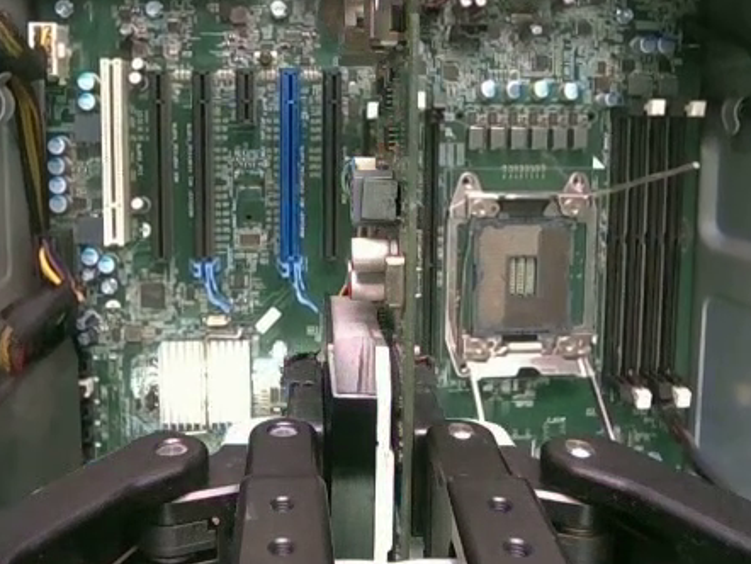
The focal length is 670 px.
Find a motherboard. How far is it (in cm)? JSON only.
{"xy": [221, 141], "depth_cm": 32.0}
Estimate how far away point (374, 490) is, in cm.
11.6
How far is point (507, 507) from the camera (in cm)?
8.5
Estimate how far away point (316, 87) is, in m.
0.320
